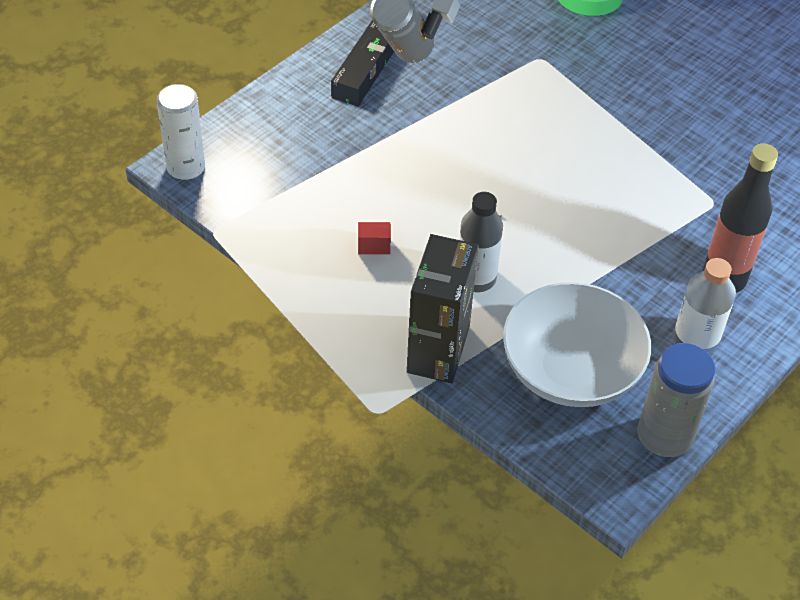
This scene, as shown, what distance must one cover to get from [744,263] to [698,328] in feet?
0.401

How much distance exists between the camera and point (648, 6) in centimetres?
217.7

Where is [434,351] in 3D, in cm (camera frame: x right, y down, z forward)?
(4.1, 6.2, 168.0)

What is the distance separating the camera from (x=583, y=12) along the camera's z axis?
215.1 centimetres

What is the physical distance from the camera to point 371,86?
6.715ft

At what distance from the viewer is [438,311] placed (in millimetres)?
1619

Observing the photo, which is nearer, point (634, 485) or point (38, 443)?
point (634, 485)

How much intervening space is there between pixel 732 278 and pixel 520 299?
11.22 inches

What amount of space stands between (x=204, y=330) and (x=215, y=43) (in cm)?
87.9

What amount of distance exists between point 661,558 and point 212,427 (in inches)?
35.00

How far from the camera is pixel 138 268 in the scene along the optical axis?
2.973 meters

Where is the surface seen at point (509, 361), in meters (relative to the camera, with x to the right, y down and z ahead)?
(0.131, 0.074, 1.683)

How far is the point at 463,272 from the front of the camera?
63.88 inches

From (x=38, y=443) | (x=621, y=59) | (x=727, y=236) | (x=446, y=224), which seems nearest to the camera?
(x=727, y=236)

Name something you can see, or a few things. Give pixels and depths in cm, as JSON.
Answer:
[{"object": "bottle", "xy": [745, 217], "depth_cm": 171.2}]

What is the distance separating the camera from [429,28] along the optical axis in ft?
5.641

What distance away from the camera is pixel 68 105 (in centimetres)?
327.3

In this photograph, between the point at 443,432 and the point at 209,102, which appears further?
the point at 209,102
